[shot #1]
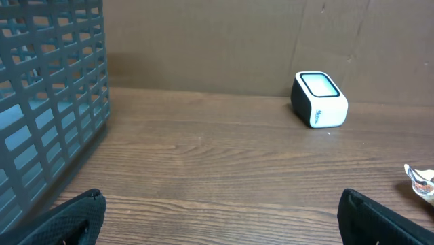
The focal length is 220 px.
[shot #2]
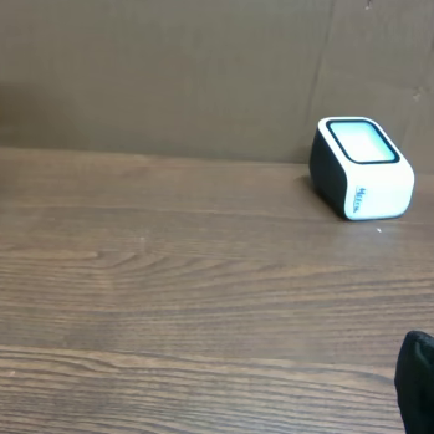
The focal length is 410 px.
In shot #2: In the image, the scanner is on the right.
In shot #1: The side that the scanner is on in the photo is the right.
